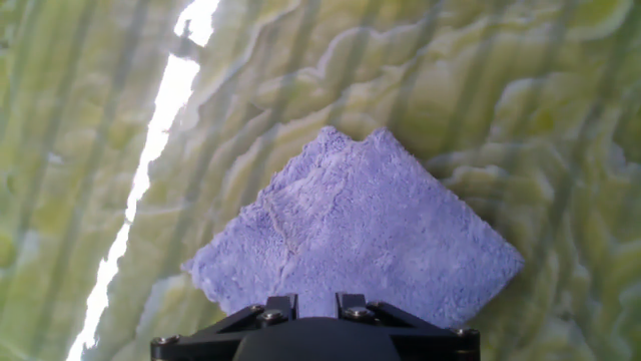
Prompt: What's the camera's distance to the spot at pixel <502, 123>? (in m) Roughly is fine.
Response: Approx. 0.30 metres.

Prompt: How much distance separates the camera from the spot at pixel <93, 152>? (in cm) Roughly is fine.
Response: Approx. 34 centimetres.

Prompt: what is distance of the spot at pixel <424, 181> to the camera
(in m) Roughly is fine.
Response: Approx. 0.28 metres.

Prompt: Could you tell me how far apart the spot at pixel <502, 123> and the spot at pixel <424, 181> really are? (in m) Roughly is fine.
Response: Approx. 0.07 metres.

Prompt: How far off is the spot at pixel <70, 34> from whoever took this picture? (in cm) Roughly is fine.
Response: Approx. 34 centimetres.

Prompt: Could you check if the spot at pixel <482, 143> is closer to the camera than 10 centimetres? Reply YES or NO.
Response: NO.

